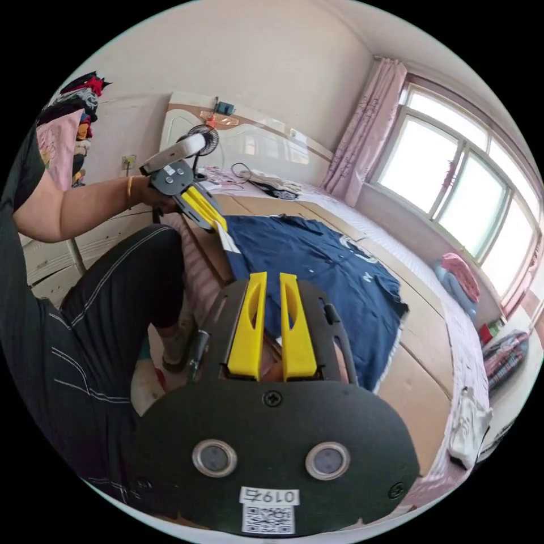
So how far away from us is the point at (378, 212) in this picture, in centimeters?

~187.3 cm

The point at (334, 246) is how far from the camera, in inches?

~26.1 in

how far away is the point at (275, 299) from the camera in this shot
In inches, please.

~12.8 in

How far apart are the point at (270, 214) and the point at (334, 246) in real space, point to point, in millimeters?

~327 mm

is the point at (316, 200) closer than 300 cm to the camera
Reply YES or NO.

YES

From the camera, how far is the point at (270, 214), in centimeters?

~71.7 cm

